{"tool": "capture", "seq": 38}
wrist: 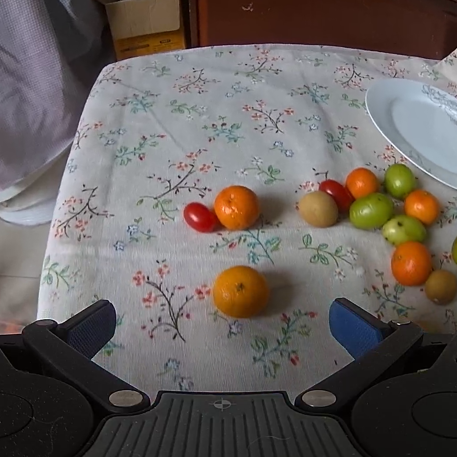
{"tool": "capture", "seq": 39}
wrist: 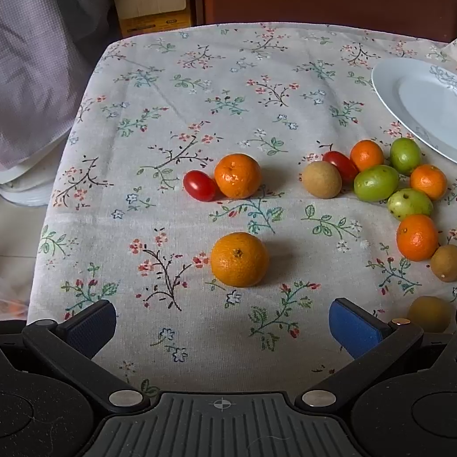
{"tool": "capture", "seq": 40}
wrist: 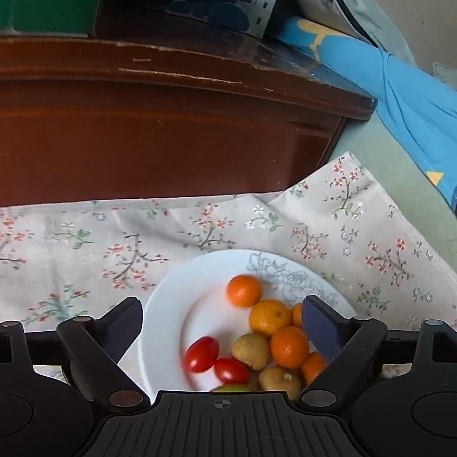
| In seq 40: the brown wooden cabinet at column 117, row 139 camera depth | 26.4 cm |
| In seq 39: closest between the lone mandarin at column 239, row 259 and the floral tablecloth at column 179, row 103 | The lone mandarin |
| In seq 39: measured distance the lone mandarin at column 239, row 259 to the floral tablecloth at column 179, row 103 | 19.4 cm |
